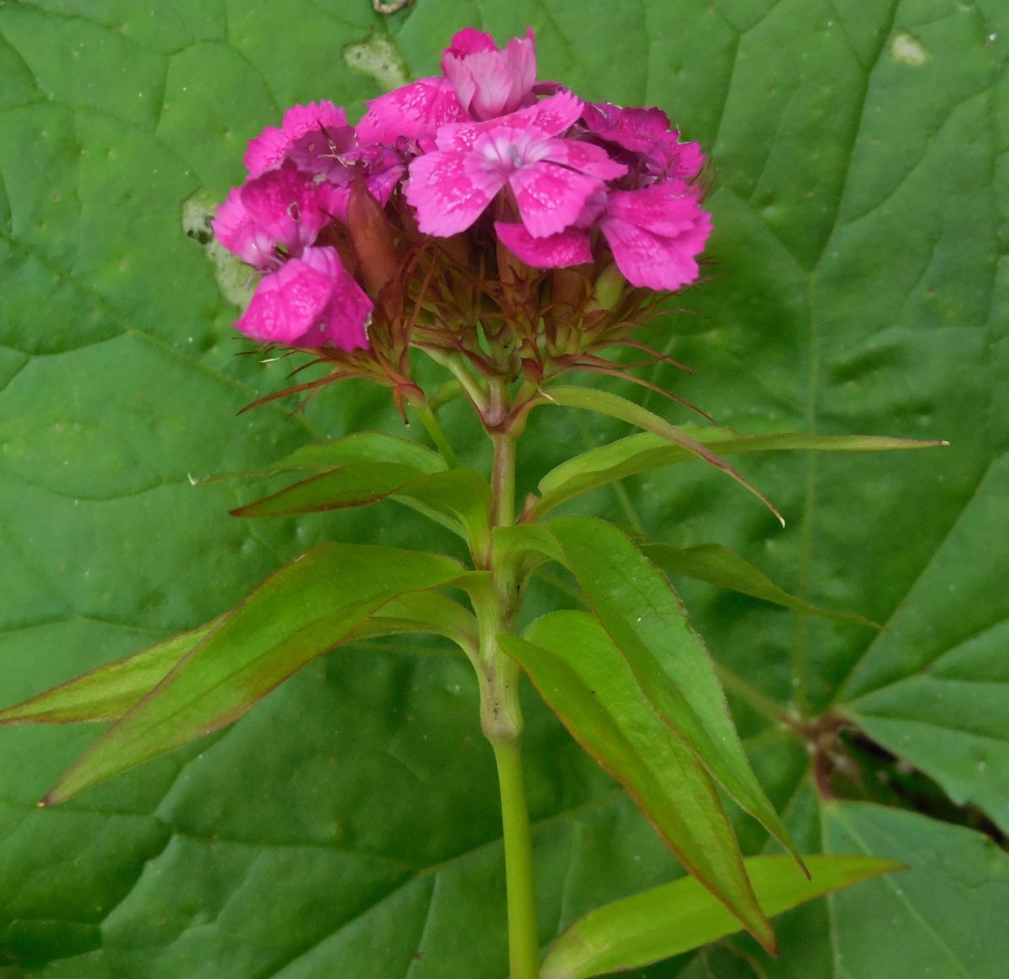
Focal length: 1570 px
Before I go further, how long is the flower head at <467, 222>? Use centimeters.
6.4 cm.
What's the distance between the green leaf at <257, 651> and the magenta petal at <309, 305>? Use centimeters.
Looks like 4.5 cm.
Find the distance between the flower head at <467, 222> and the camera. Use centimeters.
The camera is 20.1 cm from the flower head at <467, 222>.
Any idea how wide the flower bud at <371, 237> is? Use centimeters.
Looks like 0.5 cm.
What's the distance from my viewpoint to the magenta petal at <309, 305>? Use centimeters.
Roughly 20.2 cm.
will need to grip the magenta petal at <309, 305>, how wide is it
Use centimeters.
About 1.6 cm, judging by the image.
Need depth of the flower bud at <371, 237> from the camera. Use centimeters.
Looks like 20.6 cm.
